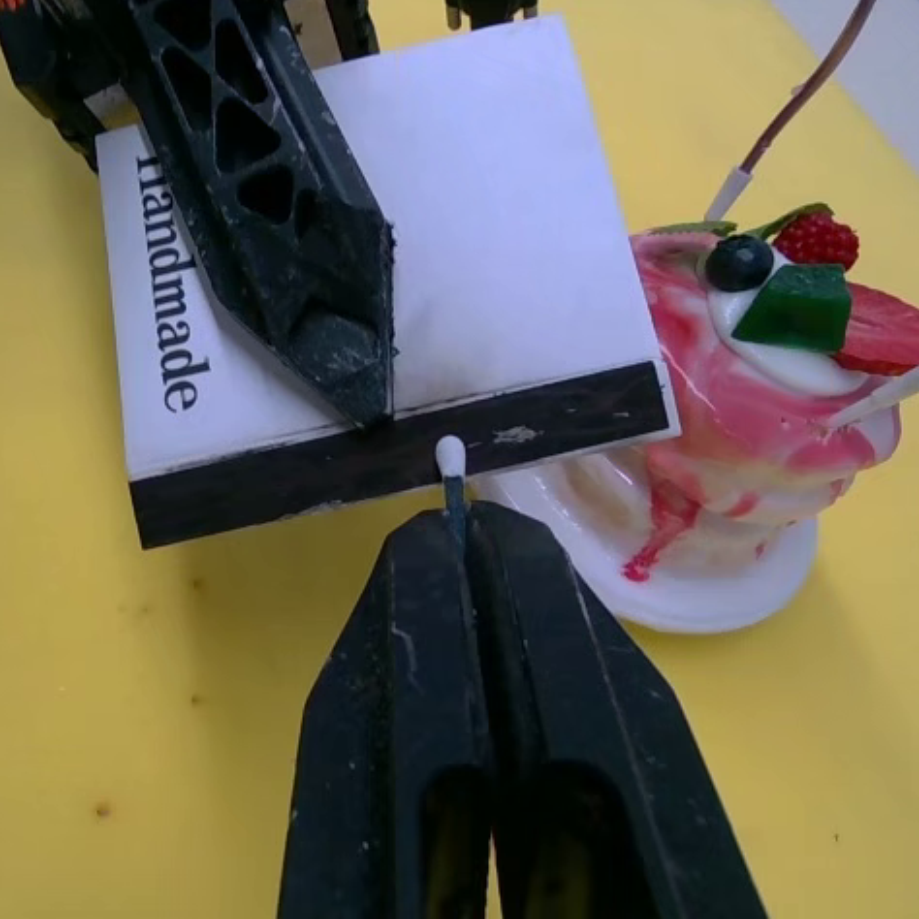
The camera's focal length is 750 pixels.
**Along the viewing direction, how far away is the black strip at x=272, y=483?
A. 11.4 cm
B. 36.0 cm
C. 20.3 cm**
A. 11.4 cm

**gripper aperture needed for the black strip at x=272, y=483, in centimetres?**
1.0 cm.

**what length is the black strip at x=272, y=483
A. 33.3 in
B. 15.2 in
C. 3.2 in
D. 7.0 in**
C. 3.2 in

